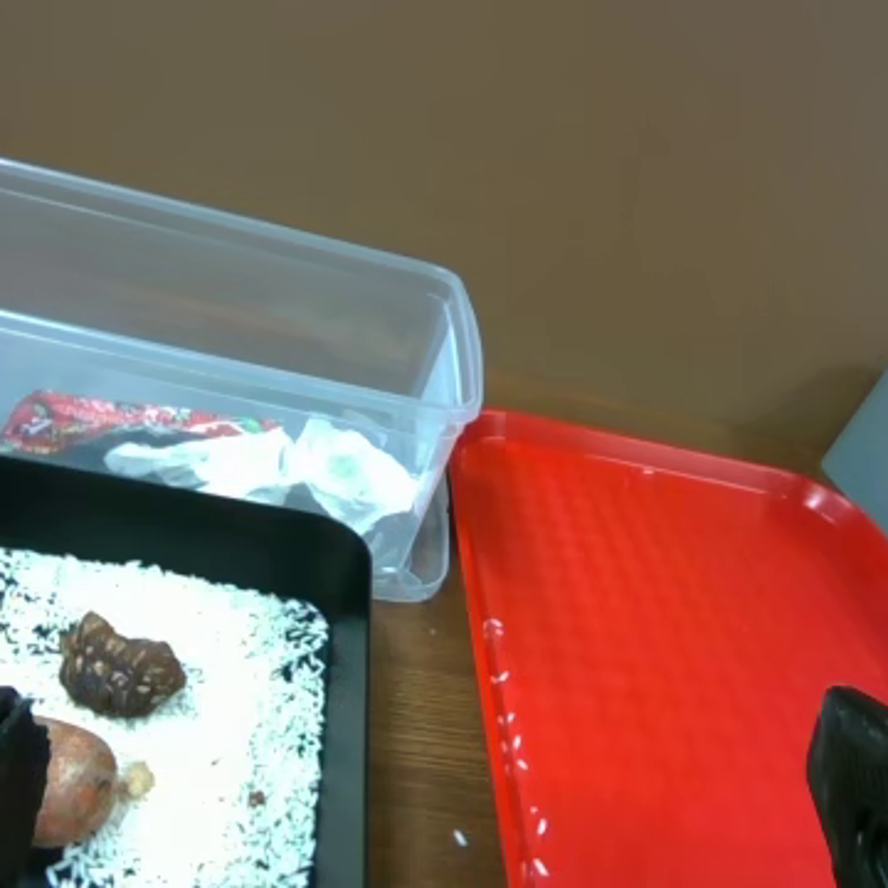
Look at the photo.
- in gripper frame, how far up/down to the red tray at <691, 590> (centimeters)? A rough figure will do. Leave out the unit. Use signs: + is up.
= -19
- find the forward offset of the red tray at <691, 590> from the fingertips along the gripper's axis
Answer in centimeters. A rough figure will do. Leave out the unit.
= 29
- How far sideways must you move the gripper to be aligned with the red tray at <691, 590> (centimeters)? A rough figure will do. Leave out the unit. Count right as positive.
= 14
